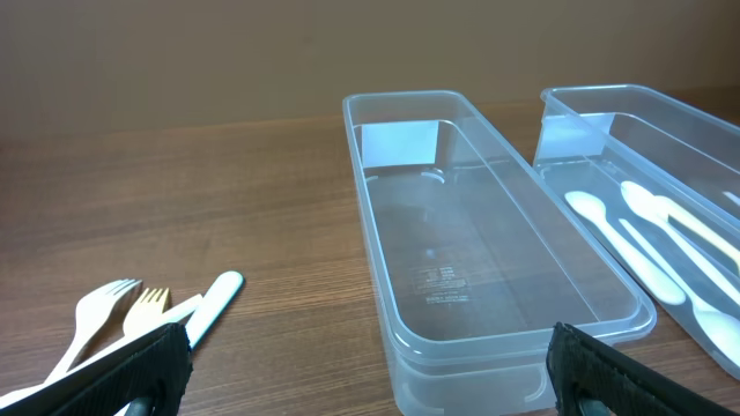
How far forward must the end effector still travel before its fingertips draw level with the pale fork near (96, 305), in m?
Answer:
Looking down the gripper's axis, the fingertips are behind the pale fork near (96, 305) by 0.154 m.
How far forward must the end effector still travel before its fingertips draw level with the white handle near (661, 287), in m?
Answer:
Looking down the gripper's axis, the fingertips are behind the white handle near (661, 287) by 0.177 m.
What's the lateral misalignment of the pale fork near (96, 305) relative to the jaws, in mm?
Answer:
For the fingers to line up with the pale fork near (96, 305), the hand should shift 211 mm left.
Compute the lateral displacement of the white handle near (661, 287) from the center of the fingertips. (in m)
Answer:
The lateral move that lines the hand up with the white handle near (661, 287) is 0.241 m right.
